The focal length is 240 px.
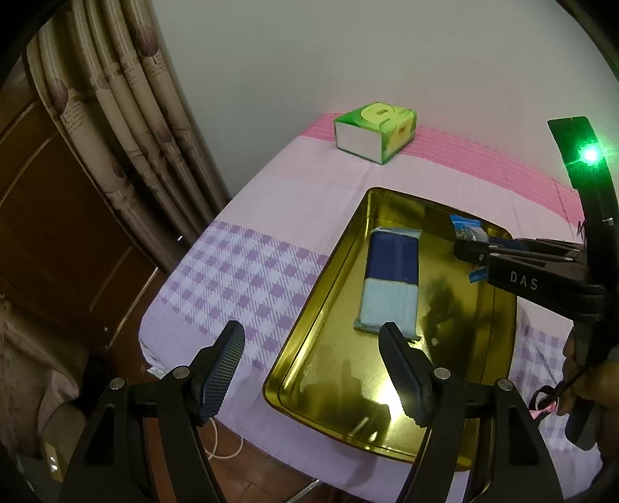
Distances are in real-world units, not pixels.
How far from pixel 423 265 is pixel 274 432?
22.3cm

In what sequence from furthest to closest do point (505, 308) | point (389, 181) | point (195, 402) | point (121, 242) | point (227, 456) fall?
point (121, 242)
point (227, 456)
point (389, 181)
point (505, 308)
point (195, 402)

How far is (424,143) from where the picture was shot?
0.377 metres

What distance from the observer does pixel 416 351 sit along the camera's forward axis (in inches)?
3.39

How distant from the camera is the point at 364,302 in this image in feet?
0.687

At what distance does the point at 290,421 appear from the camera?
6.78 inches

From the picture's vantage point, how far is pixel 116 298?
79.6cm

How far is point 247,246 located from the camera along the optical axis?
0.935 ft

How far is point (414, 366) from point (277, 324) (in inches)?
6.53

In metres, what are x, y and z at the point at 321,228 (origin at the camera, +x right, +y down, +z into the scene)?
(0.014, -0.041, 0.286)

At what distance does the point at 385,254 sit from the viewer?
234 mm

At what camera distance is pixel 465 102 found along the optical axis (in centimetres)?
31.6

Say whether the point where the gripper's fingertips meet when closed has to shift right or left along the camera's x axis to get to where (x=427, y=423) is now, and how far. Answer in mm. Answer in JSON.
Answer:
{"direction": "right", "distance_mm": 39}

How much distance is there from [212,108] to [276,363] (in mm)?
807

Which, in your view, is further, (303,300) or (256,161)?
(256,161)

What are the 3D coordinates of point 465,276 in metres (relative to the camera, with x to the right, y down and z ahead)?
(0.171, 0.015, 0.222)

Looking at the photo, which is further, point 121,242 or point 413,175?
point 121,242

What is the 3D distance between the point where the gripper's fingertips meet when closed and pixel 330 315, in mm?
95

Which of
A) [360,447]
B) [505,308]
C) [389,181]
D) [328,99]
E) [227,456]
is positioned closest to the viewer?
[360,447]

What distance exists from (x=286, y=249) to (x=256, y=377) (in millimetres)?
145

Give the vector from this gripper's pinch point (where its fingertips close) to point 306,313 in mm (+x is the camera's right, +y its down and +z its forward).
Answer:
(-3, 5, 54)

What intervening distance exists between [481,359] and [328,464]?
0.169 metres

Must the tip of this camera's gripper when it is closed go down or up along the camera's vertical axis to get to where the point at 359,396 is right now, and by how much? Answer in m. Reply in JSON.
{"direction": "down", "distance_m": 0.079}

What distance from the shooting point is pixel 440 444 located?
0.042 m

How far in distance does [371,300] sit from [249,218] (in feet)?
0.652

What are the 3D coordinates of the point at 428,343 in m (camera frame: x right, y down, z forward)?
(0.109, 0.075, 0.192)
